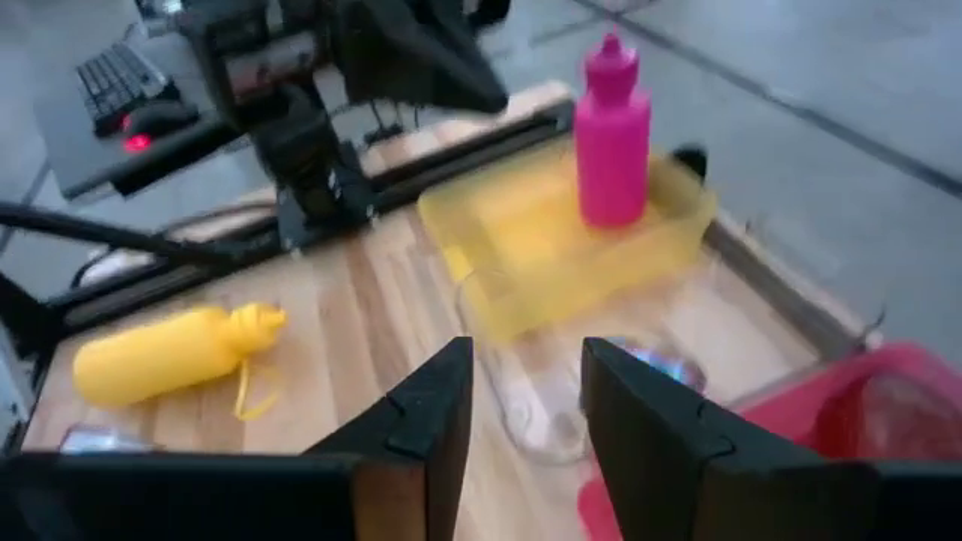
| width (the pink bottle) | 69 millimetres |
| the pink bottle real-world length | 191 millimetres |
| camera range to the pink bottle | 449 millimetres |
